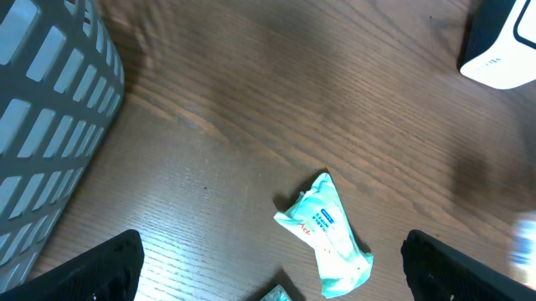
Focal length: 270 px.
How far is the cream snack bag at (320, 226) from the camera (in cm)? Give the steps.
Physical span ≈ 11.1 cm
Edges: (300, 194), (358, 285)
Span in the image = √((358 − 300)² + (285 − 194)²) = 108 px
Depth = focal length × physical span ÷ span in the image = 270 × 11.1 ÷ 108 = 27.8 cm
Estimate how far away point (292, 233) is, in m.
0.306
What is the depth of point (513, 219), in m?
0.374
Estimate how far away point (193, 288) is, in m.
0.280
